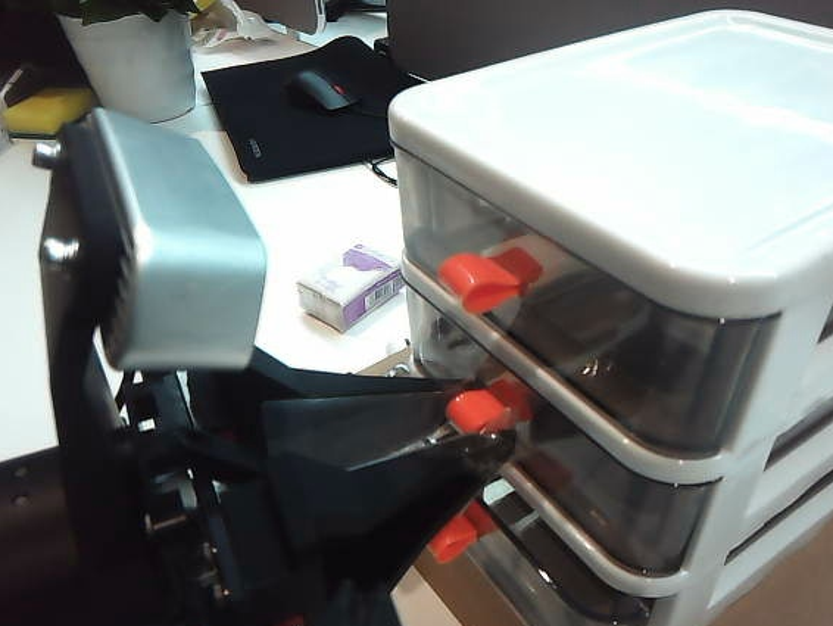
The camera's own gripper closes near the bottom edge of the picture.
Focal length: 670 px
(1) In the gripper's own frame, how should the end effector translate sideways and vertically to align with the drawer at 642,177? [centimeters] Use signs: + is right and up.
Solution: 5.9, 3.2
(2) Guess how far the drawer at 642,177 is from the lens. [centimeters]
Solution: 16.5
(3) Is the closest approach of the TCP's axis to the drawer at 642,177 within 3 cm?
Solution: No.
